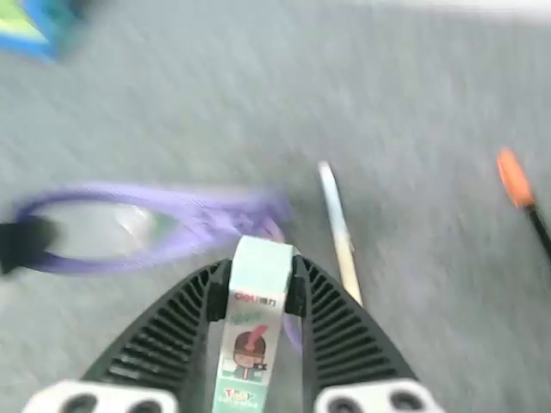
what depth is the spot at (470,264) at About 13.3 in
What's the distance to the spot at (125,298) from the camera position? About 15.4 in
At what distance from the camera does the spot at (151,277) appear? About 15.5 in
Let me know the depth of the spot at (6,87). About 22.4 in
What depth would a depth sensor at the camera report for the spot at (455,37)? About 17.3 in
